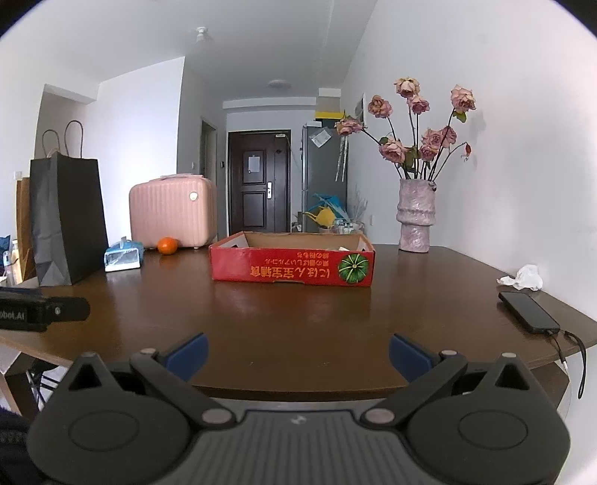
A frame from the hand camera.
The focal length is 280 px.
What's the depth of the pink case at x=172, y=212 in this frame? 82.6 cm
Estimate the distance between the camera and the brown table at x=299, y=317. 39.3 cm
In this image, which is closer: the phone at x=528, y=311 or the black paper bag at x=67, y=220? the phone
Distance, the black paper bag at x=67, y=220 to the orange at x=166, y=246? 33.2 cm
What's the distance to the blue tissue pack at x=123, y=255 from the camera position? 62.1 cm
